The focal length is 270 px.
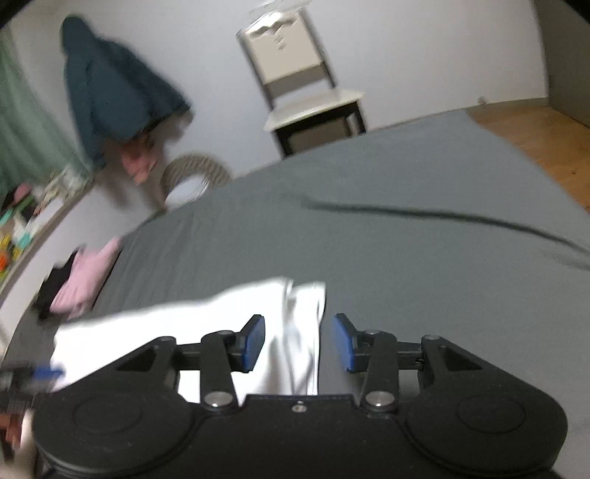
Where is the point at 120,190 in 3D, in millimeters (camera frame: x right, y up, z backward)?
(-1076, 394, -1332)

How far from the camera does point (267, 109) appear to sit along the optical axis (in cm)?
135.8

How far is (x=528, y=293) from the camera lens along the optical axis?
0.147 m

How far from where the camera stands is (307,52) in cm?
108.6

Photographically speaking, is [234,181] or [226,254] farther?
[234,181]

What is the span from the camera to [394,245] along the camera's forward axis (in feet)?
0.760

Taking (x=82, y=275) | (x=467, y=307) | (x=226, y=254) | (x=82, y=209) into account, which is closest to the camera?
(x=467, y=307)

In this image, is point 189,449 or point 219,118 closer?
point 189,449

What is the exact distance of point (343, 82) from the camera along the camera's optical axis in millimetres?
1246

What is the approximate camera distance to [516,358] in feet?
0.407

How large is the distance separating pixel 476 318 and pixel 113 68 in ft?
5.213

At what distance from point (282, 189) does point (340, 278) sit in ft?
0.650

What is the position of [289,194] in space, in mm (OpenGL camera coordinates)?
(-16, 84, -363)

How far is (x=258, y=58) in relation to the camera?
109.4 centimetres

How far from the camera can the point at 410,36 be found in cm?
104.5

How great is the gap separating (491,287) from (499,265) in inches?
0.96

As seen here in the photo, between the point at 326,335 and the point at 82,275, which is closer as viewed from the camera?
the point at 326,335

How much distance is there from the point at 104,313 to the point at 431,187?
48.0 cm

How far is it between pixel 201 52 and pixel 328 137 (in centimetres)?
87.7

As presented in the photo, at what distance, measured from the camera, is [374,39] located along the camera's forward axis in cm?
107.7

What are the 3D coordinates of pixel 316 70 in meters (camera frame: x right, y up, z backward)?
(0.077, 0.967, -1.187)

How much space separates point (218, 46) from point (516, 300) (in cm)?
158.8

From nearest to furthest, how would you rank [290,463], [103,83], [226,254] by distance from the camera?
1. [290,463]
2. [226,254]
3. [103,83]
